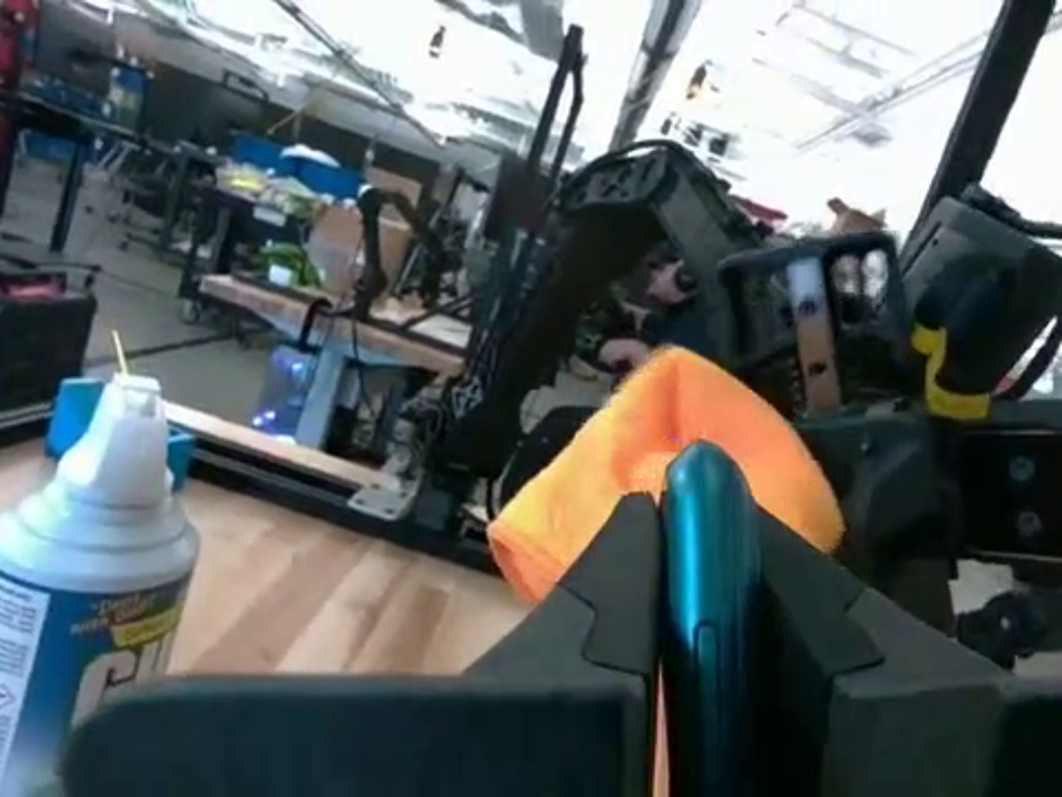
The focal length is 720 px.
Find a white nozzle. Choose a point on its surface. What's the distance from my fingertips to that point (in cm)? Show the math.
Where the fingertips would meet: pixel (682, 529), depth ~ 11.0 cm
White nozzle: pixel (111, 472), depth ~ 24.7 cm
Ahead = object depth - fingertip depth = 24.7 - 11.0 = 13.7 cm
Right of the fingertips ~ -18.6 cm
Down from the fingertips ~ 0.5 cm
Distance = sqrt(ahead**2 + right**2 + down**2) = sqrt(13.7**2 + (-18.6)**2 + 0.5**2) = 23.1 cm
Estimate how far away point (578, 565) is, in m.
0.08
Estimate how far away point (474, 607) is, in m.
0.65
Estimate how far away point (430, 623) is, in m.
0.60
